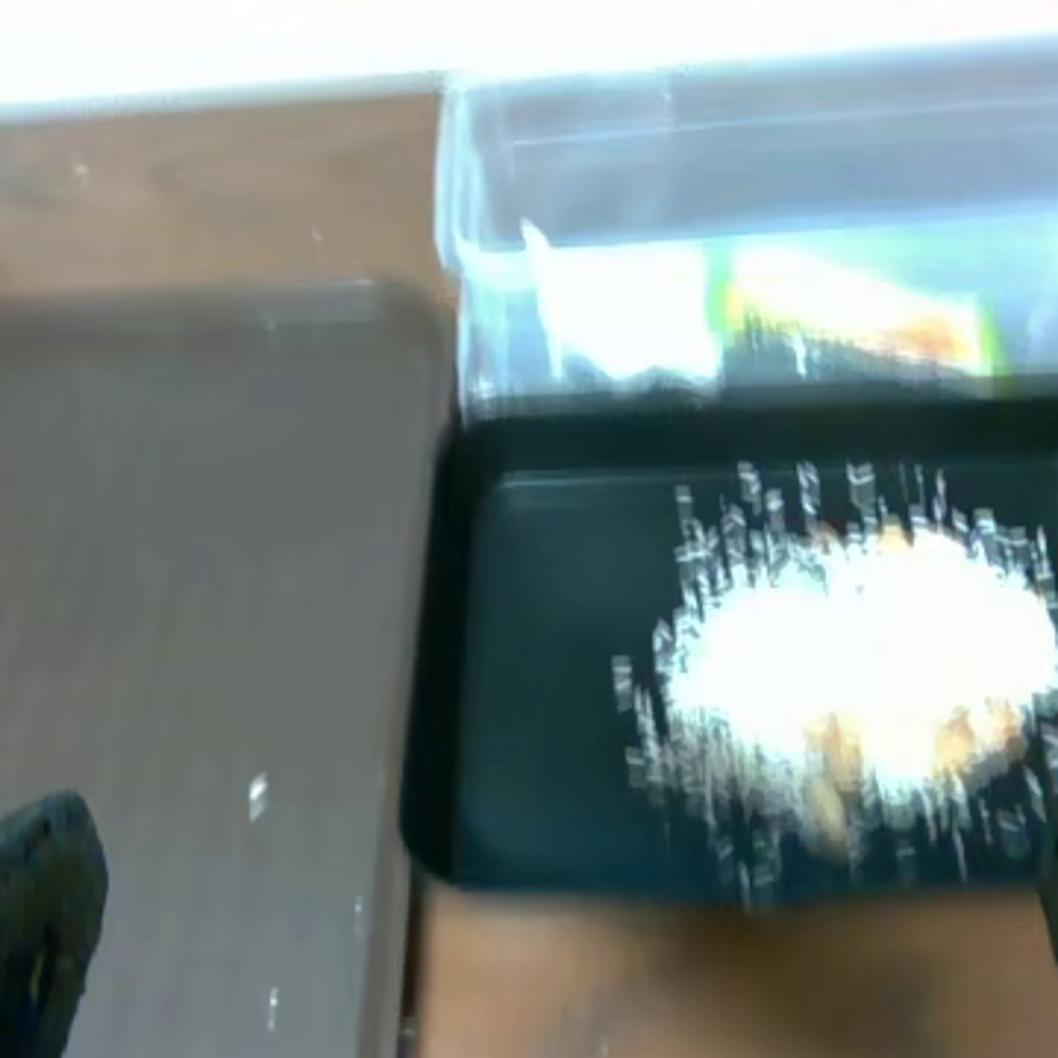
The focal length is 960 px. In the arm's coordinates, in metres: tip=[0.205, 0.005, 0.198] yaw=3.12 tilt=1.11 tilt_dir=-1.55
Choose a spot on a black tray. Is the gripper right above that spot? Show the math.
Black tray: at (533, 821)
Spot straight below the gripper: below the picture
Error right in the picture ~ -0.024 m
Error up in the picture ~ 0.087 m
Picture right, in the arm's axes = (cos(yaw), sin(yaw)) = (cos(3.12), sin(3.12)) = (-1.000, 0.022)
Picture up, in the arm's axes = (-sin(yaw), cos(yaw)) = (-0.022, -1.000)
Move = error right * picture right + error up * picture up = -0.024 * (-1.000, 0.022) + 0.087 * (-0.022, -1.000) = (0.022, -0.088) m
New position = tip + move = (0.205, 0.005) + (0.022, -0.088) = (0.227, -0.083) m
Distance to move = sqrt(0.022**2 + (-0.088)**2) = 0.091 m
Lined up (within 0.02 m)? 0.091 >= 0.02, so no
